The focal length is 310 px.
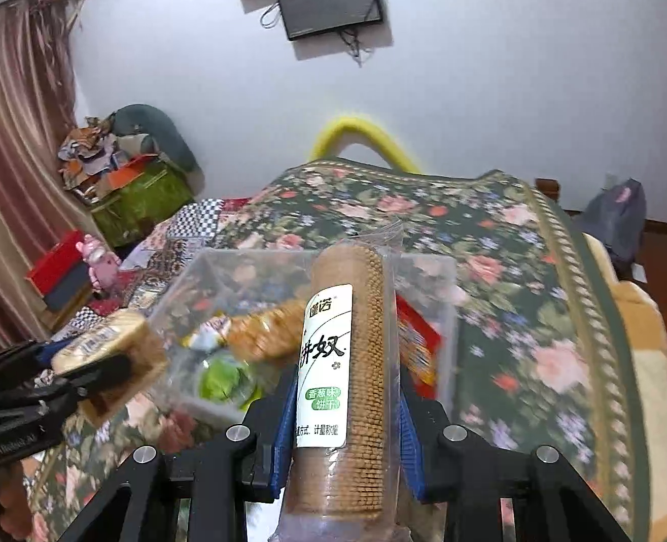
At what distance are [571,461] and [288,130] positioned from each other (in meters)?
1.505

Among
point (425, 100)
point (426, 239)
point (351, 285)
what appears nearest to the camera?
point (351, 285)

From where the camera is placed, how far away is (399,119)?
121.2cm

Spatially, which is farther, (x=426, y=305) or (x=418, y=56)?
(x=418, y=56)

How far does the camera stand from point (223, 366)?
23.3 centimetres

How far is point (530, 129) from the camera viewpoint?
1.051m

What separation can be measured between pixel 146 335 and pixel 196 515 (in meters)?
0.152

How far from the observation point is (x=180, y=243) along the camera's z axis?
3.073 ft

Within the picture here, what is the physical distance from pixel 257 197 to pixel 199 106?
1.165 metres

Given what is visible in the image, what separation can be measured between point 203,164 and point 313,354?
1.752m

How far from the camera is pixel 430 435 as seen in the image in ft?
0.240

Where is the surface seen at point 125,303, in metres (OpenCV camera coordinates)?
(-0.617, 0.081, 0.776)

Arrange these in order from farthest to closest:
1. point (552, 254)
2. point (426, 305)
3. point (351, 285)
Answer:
point (552, 254) > point (426, 305) > point (351, 285)

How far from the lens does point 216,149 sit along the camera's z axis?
4.906 feet

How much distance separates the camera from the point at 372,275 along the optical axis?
0.125 meters

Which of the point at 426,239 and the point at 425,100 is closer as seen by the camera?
the point at 426,239

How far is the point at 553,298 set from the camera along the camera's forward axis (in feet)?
0.893

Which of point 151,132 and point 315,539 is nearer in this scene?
point 315,539

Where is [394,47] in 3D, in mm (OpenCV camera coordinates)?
(234, -906, 1009)

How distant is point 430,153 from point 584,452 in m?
1.329

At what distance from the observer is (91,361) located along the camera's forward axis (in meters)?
0.132

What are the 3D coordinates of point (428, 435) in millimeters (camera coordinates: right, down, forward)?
(25, 44, 73)

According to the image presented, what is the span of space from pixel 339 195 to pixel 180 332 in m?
0.375
